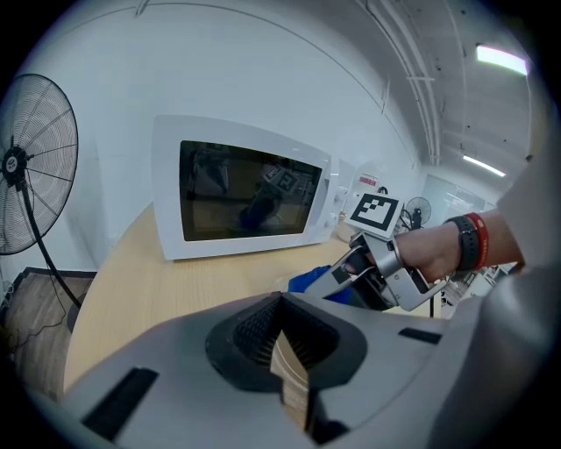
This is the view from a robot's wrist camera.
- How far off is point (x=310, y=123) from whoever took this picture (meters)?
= 0.904
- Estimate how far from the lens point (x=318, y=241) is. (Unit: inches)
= 15.6
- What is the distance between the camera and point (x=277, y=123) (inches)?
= 31.7
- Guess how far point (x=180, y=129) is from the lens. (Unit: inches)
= 5.1
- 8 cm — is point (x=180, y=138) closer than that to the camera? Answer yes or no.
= no
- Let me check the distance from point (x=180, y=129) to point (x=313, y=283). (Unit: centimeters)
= 28.5
